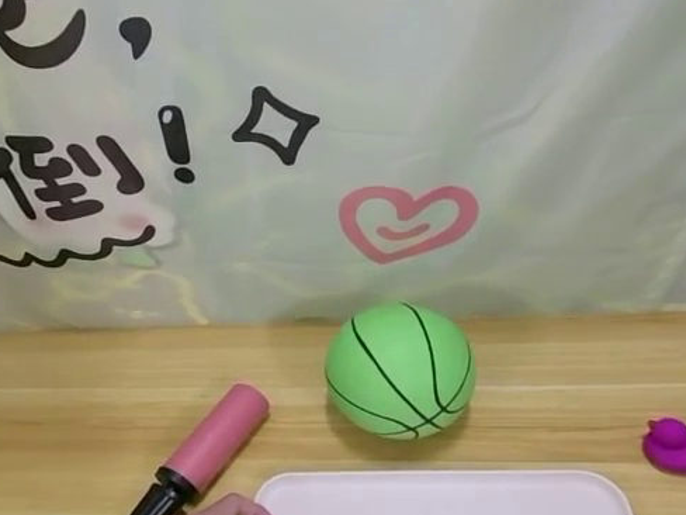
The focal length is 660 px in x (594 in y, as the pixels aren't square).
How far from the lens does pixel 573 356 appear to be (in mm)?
673

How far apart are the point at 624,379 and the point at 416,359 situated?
0.236 meters

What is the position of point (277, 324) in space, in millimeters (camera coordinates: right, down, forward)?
(-76, 85, 751)

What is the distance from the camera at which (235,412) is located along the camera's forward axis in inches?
23.70

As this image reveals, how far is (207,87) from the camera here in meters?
0.510

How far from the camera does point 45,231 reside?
0.630 meters

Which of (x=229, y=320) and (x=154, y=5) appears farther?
(x=229, y=320)

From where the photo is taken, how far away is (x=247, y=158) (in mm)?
562

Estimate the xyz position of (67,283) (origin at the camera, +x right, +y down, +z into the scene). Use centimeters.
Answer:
(-30.2, 3.2, 69.6)

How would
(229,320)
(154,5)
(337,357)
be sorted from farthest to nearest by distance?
(229,320) > (337,357) > (154,5)

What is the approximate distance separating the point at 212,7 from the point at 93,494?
1.565ft

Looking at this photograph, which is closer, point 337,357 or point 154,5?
point 154,5

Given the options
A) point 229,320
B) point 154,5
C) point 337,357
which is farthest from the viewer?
point 229,320

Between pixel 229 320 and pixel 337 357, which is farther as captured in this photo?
pixel 229 320

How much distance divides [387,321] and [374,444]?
13.9 cm

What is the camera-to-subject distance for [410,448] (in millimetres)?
601

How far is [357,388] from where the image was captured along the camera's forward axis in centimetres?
55.3

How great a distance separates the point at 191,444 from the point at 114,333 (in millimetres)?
245

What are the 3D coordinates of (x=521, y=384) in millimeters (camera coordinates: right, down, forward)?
(171, 138, 652)

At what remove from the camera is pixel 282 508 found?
1.824 ft

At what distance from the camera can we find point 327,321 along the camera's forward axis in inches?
29.61

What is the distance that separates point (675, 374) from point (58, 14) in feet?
2.050

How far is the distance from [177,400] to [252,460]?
0.117 meters
